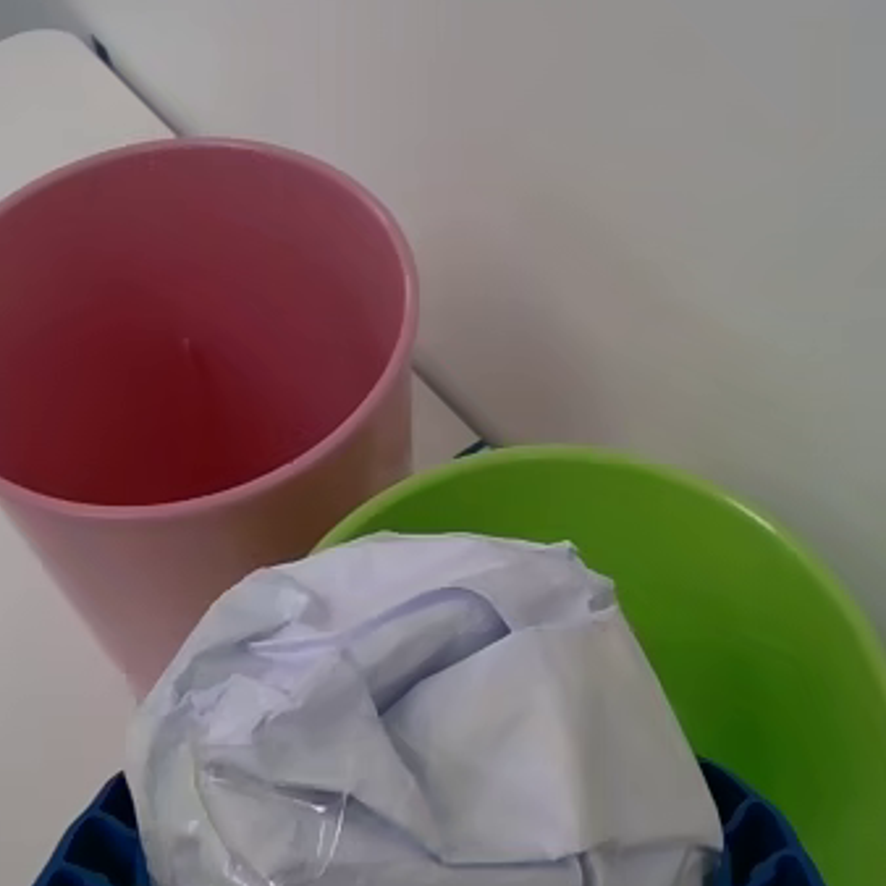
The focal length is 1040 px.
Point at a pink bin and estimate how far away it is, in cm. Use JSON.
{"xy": [158, 360], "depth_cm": 45.2}
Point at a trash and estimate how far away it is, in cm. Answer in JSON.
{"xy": [420, 858], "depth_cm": 9.5}
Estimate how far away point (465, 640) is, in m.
0.112
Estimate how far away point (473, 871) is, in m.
0.095
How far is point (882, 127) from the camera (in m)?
0.275
